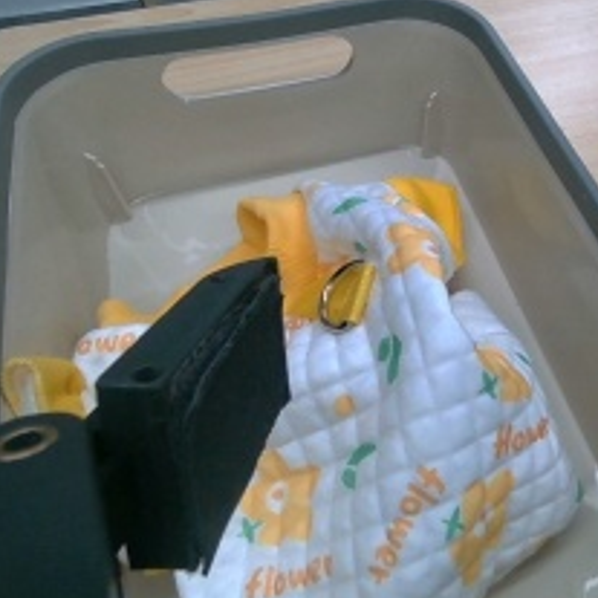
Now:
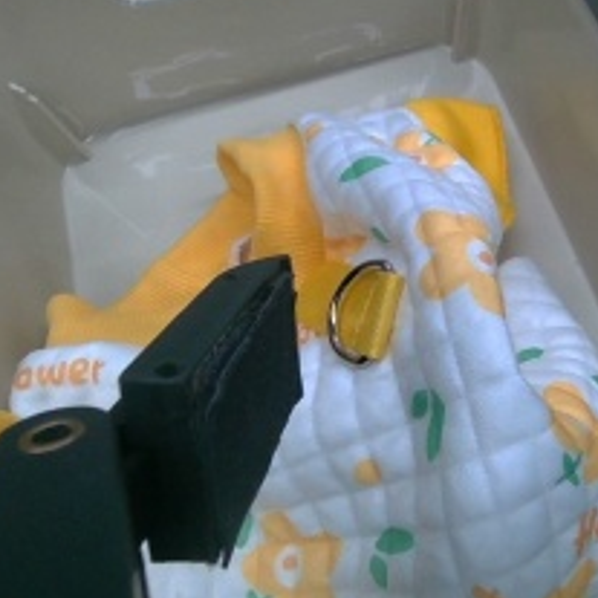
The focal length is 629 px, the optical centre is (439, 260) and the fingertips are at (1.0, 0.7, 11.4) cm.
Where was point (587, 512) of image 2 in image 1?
[504, 425]
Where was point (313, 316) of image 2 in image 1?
[307, 309]
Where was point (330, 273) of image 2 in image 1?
[321, 282]
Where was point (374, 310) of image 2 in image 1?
[353, 294]
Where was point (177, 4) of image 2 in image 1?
[218, 103]
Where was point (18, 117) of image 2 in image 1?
[87, 179]
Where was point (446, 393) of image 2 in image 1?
[403, 334]
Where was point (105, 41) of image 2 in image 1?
[161, 128]
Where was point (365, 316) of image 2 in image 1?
[347, 299]
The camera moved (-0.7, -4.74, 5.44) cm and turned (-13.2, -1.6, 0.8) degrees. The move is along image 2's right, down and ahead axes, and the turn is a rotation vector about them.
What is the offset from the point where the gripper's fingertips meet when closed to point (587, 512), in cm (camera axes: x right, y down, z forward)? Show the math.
Same point in image 1: (504, 425)
Lens distortion: small
With the camera's turn undone = (504, 425) rotated by (13.2, 1.6, -0.8) degrees = (521, 276)
Parallax in y = 276 - 512 = -236 px
Pixels from centre = 276 - 260 = 16 px
Depth = (focal length × move down - pixels from centre × move ahead) / parallax = (629 × (-4.74) - 16 × 5.44) / (-236) = (-2981.46 - 87.04) / (-236) = -3068.5 / (-236) = 13.0 cm
Right of the camera = (x - centre x) × depth / focal length = (587 - 439) × 13.0 / 629 = 3.1 cm
Down from the camera = (y - centre y) × depth / focal length = (512 - 260) × 13.0 / 629 = 5.2 cm
From the fingertips = (right, down, depth) - fingertips = (3.1, 5.2, 13.0) - (1.0, 0.7, 11.4) = (2.1, 4.5, 1.6) cm
Would the fingertips close on that exact spot? no
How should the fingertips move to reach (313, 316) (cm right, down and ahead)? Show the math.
Same point in image 1: (307, 309)
Lens distortion: small
With the camera's turn undone = (307, 309) rotated by (13.2, 1.6, -0.8) degrees = (324, 165)
Parallax in y = 165 - 316 = -151 px
Pixels from centre = 165 - 260 = -95 px
Depth = (focal length × move down - pixels from centre × move ahead) / parallax = (629 × (-4.74) - (-95) × 5.44) / (-151) = (-2981.46 - (-516.8)) / (-151) = -2464.66 / (-151) = 16.3 cm
Right of the camera = (x - centre x) × depth / focal length = (313 - 439) × 16.3 / 629 = -3.3 cm
Down from the camera = (y - centre y) × depth / focal length = (316 - 260) × 16.3 / 629 = 1.5 cm
From the fingertips = (right, down, depth) - fingertips = (-3.3, 1.5, 16.3) - (1.0, 0.7, 11.4) = (-4.3, 0.8, 4.9) cm
Would the fingertips close on that exact spot? no
